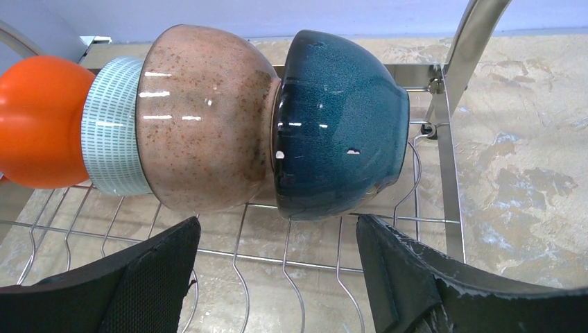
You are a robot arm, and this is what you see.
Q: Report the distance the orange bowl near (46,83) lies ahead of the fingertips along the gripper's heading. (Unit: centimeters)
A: Something like 11.6 centimeters.
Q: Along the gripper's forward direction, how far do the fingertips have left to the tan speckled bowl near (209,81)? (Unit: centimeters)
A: 5.9 centimeters more.
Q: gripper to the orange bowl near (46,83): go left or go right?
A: The orange bowl near (46,83)? left.
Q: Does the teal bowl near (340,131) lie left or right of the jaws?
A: Easy: right.
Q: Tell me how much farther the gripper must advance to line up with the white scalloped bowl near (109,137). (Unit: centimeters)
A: Looks like 6.4 centimeters.
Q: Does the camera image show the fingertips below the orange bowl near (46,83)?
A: Yes.
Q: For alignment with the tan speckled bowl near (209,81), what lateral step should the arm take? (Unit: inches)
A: I'd say 1.6 inches left.
